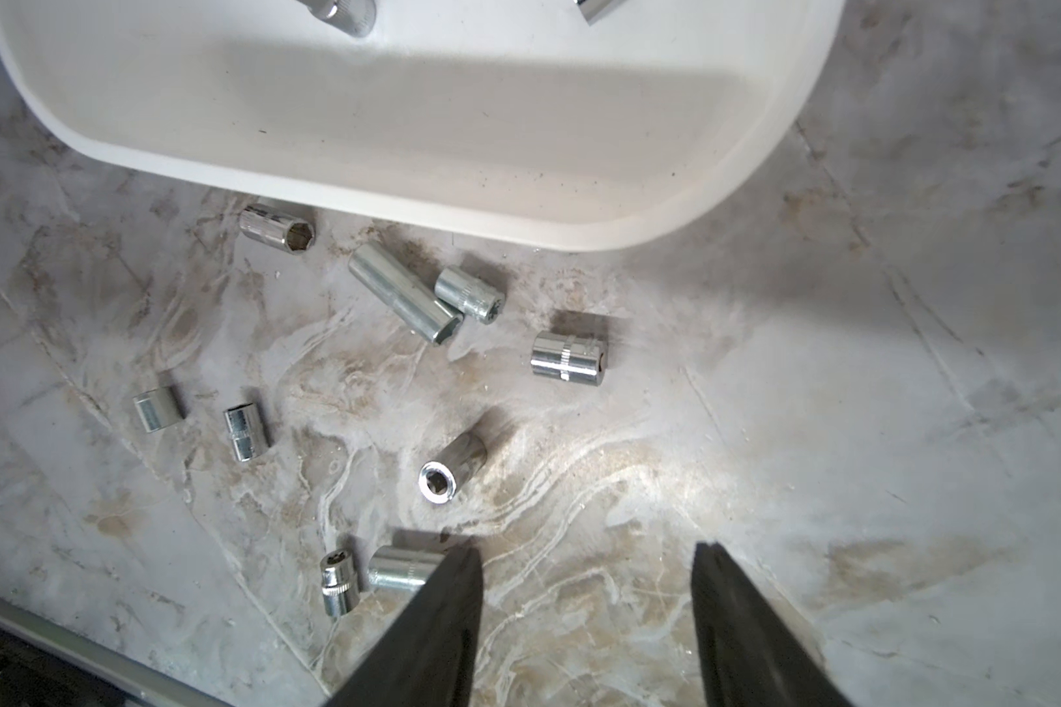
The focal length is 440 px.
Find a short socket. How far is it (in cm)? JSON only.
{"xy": [567, 357], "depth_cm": 16.1}
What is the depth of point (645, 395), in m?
0.170
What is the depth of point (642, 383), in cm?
16.9
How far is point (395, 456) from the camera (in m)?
0.209
